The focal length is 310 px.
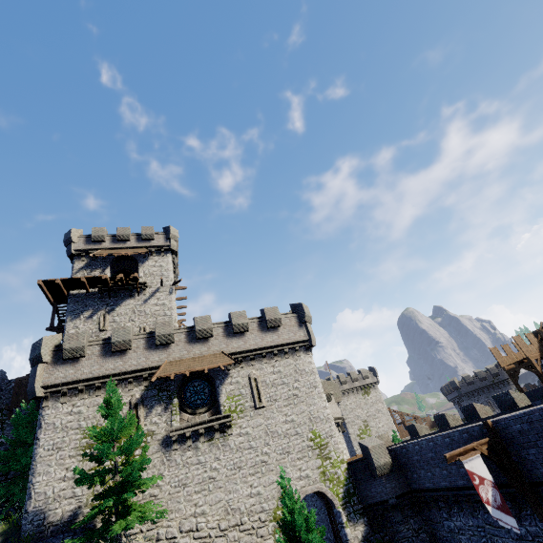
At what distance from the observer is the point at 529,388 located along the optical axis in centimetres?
6299

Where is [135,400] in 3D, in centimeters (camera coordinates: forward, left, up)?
(2173, 936, -893)

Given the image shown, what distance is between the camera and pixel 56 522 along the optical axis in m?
17.6

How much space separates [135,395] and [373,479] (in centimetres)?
1757

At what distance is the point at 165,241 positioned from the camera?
36362 millimetres

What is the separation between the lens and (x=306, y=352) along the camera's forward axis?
26768 mm

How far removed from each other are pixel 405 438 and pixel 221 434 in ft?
167

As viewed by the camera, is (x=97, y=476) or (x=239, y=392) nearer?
(x=97, y=476)

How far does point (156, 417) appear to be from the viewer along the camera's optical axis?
2153cm

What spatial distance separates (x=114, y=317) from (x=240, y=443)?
17.4 metres

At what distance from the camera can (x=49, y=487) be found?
60.3ft

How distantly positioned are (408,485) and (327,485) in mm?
5570

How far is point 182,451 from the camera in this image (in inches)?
816

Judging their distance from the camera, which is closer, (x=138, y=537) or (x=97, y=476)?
(x=97, y=476)

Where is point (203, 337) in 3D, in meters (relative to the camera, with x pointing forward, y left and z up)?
(24.86, 5.42, -5.31)

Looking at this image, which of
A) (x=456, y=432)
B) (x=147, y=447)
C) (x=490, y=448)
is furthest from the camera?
(x=147, y=447)

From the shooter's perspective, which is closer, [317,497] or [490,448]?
[490,448]

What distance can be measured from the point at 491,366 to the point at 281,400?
57.0 meters

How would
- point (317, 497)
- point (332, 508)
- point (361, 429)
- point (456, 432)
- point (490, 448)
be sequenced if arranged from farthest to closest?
point (361, 429)
point (317, 497)
point (332, 508)
point (456, 432)
point (490, 448)

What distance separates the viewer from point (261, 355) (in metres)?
25.7

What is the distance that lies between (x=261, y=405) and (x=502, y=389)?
194 ft

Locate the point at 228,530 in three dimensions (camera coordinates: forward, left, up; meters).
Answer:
(18.80, 2.53, -15.37)

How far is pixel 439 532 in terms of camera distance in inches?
779
